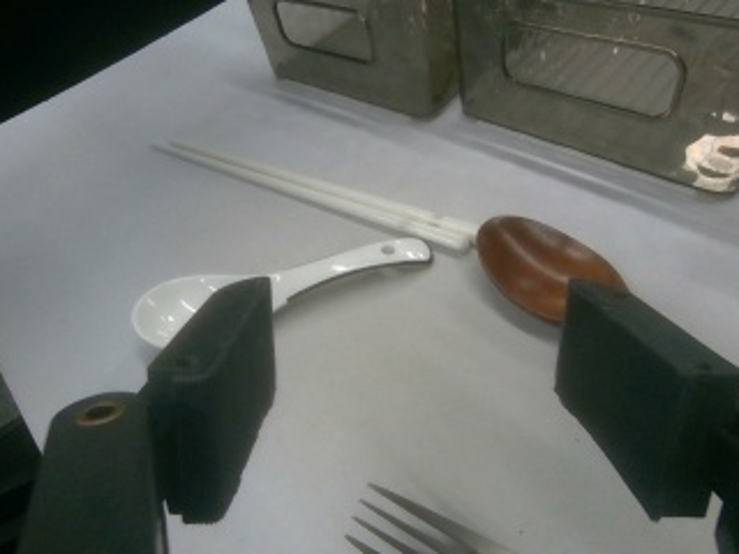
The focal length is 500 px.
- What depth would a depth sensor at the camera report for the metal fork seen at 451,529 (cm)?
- approximately 16.0 cm
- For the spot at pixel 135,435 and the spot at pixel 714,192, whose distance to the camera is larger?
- the spot at pixel 714,192
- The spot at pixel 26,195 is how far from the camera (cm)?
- approximately 34.3 cm
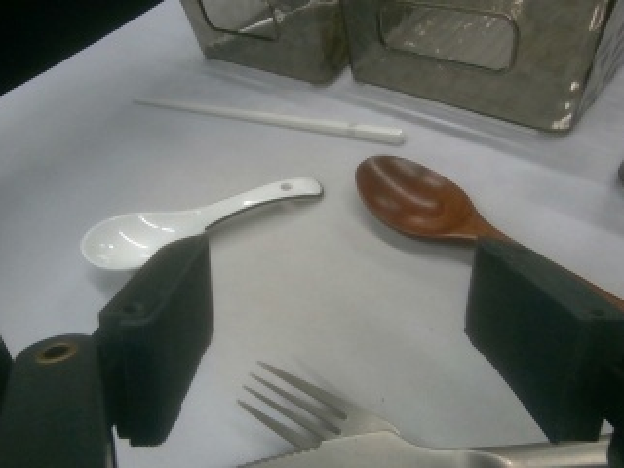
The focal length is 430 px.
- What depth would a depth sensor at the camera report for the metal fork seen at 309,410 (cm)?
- approximately 16.7 cm
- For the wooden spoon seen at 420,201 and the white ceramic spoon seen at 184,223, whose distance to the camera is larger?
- the white ceramic spoon
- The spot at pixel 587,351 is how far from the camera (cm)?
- approximately 6.6 cm
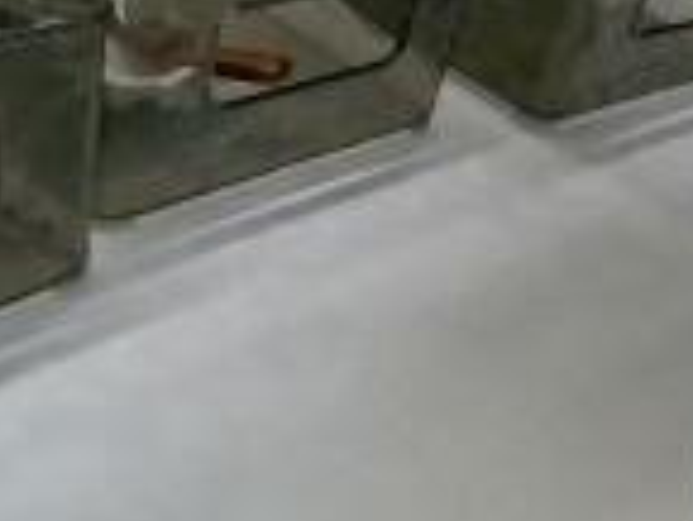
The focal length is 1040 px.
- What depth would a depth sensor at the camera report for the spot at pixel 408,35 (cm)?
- approximately 35.1 cm
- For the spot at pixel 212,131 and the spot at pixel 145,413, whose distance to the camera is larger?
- the spot at pixel 212,131
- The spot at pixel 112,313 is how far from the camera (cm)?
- approximately 27.2 cm
